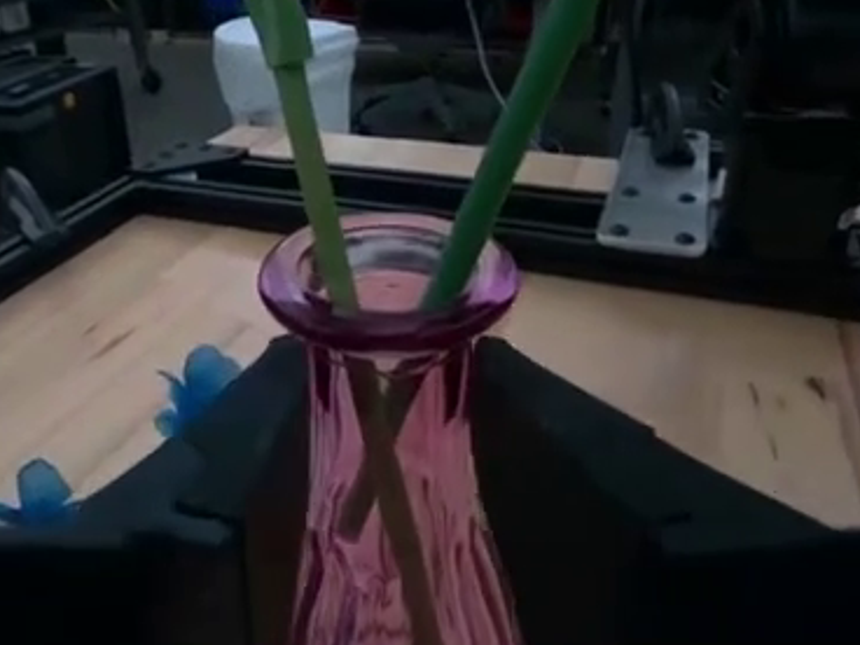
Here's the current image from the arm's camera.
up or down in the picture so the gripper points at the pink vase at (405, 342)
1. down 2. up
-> 2. up
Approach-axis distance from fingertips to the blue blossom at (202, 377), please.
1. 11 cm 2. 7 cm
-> 2. 7 cm
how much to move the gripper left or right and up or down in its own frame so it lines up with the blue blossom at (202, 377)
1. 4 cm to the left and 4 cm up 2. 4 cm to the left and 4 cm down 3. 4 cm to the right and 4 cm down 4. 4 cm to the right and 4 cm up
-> 2. 4 cm to the left and 4 cm down
